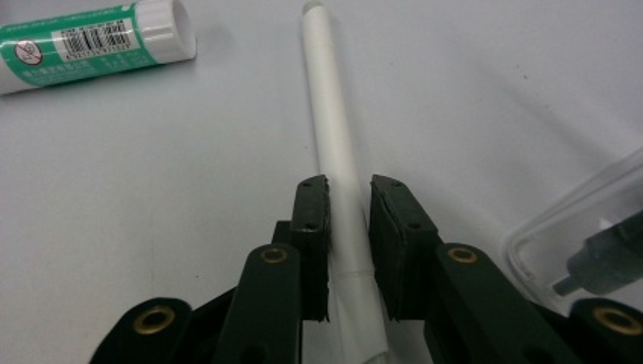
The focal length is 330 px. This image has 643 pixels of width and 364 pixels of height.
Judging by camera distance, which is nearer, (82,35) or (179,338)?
(179,338)

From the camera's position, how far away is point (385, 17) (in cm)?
15.2

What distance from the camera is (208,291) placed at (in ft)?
0.353

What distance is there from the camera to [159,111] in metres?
0.140

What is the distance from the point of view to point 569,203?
10.9 centimetres

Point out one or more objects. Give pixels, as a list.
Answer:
- white pen (334, 152)

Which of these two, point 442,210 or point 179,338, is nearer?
point 179,338

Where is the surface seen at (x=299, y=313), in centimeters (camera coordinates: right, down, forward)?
(-0.4, 2.2, 5.4)

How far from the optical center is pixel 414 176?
0.118 metres

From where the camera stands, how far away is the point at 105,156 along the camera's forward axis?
13.3 cm

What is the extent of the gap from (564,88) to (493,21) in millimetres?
43

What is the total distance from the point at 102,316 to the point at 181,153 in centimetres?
6.2

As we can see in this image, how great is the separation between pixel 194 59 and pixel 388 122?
0.093 metres

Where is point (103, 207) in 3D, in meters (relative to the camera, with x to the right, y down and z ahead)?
(-0.082, 0.010, 0.124)

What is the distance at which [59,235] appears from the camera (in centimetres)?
12.0

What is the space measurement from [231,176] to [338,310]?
66 millimetres

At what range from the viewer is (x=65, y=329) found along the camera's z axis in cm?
10.7
